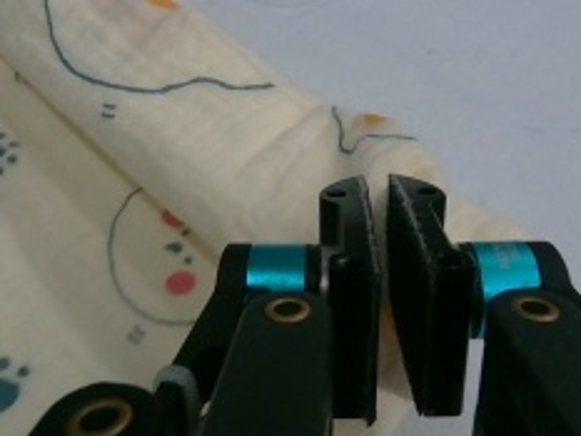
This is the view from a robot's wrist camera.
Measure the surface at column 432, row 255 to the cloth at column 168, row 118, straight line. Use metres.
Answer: Around 0.076m.
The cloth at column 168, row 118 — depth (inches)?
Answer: Roughly 5.0in from the viewpoint.
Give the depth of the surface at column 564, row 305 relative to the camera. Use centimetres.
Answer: About 6.6cm.
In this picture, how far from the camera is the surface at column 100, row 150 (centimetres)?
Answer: Around 18.8cm.
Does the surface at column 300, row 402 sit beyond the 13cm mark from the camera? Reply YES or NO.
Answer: NO
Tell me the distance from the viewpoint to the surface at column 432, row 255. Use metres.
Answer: I'd say 0.073m.
